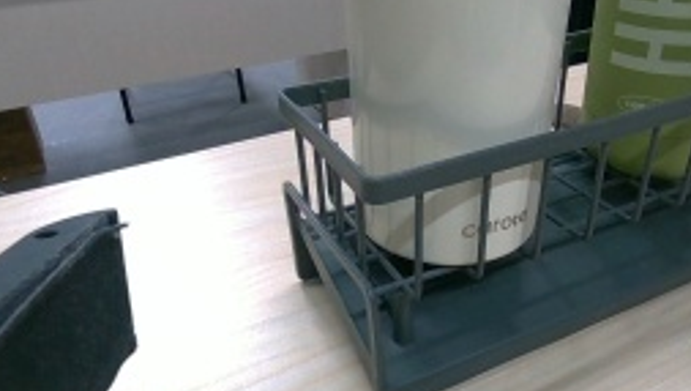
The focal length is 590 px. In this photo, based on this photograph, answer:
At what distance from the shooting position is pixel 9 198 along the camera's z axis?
0.404 meters

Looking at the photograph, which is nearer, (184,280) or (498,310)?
(498,310)

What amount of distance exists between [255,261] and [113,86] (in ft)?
4.342

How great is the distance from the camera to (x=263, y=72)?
2585 millimetres

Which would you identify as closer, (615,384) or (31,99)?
(615,384)

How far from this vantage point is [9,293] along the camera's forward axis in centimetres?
6.5

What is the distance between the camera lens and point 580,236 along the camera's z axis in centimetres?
28.3

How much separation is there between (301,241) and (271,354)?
57 mm

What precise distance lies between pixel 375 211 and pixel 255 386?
0.296 feet

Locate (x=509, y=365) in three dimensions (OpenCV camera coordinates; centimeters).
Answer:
(7.0, 7.2, 25.1)

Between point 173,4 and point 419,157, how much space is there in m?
1.400

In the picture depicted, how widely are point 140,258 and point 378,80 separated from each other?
0.197 m

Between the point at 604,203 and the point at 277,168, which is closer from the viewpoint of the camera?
the point at 604,203

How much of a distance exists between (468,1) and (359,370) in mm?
157

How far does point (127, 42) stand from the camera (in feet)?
4.784

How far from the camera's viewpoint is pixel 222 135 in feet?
6.704

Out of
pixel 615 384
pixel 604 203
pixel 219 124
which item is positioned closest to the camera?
pixel 615 384

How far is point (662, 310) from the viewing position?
27.3 centimetres

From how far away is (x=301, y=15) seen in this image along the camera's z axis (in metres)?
1.588

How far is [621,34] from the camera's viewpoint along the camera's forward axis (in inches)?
10.29

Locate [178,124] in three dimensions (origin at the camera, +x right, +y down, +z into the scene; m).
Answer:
(-0.593, -0.255, 2.140)

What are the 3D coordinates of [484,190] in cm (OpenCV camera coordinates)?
(4.9, -0.2, 20.6)

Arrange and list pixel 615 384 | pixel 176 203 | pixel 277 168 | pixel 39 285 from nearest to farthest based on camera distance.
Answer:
pixel 39 285 → pixel 615 384 → pixel 176 203 → pixel 277 168
